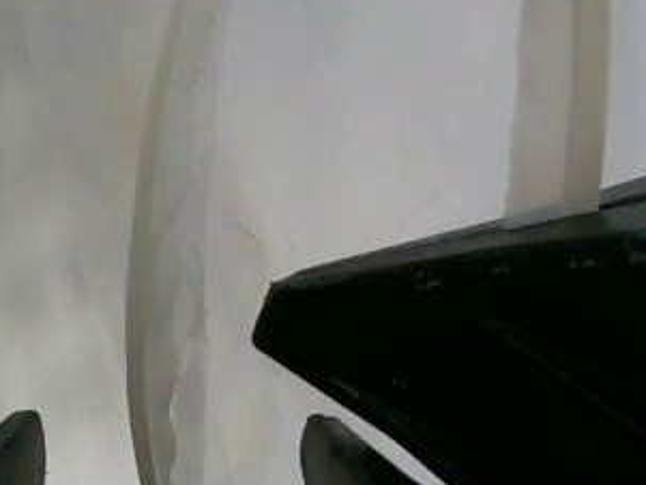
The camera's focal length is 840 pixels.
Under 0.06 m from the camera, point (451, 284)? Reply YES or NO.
NO.
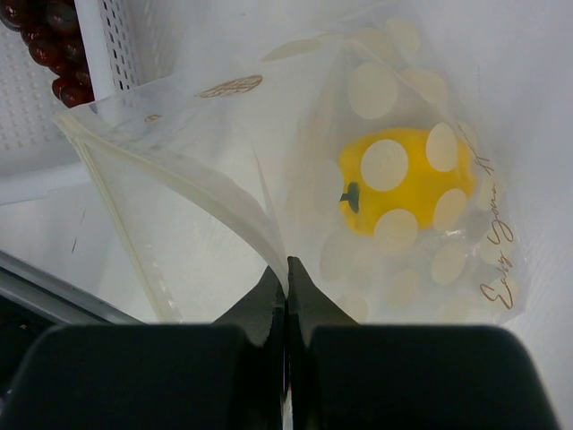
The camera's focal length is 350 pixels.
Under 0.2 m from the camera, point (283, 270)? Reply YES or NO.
YES.
